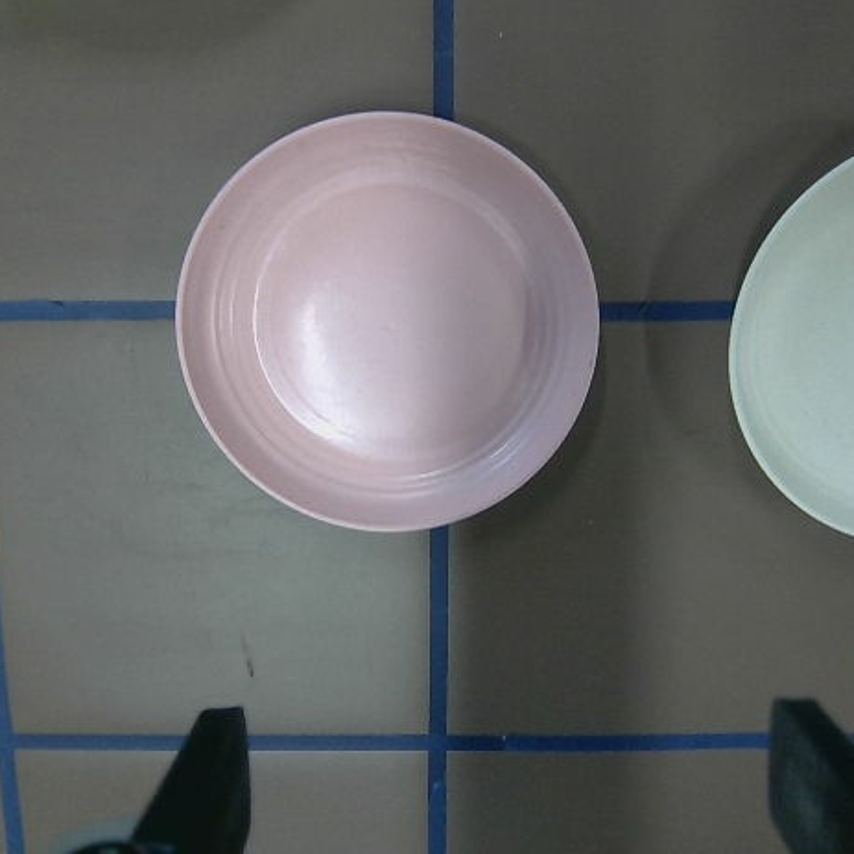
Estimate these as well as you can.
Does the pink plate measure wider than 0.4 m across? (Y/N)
N

